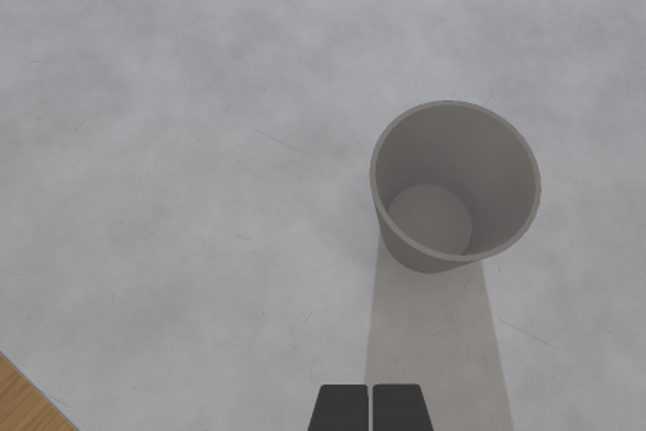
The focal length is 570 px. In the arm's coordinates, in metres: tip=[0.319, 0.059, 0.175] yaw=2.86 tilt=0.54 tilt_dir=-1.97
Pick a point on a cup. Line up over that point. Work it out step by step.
Cup: at (452, 186)
Where the gripper would land: (341, 413)
Error right in the picture ~ 0.071 m
Error up in the picture ~ 0.136 m
Picture right, in the arm's axes = (cos(yaw), sin(yaw)) = (cos(2.86), sin(2.86)) = (-0.961, 0.278)
Picture up, in the arm's axes = (-sin(yaw), cos(yaw)) = (-0.278, -0.961)
Move = error right * picture right + error up * picture up = 0.071 * (-0.961, 0.278) + 0.136 * (-0.278, -0.961) = (-0.106, -0.111) m
New position = tip + move = (0.319, 0.059) + (-0.106, -0.111) = (0.213, -0.052) m
Distance to move = sqrt((-0.106)**2 + (-0.111)**2) = 0.153 m
Lined up before moving (within 0.02 m)? 0.153 >= 0.02, so no
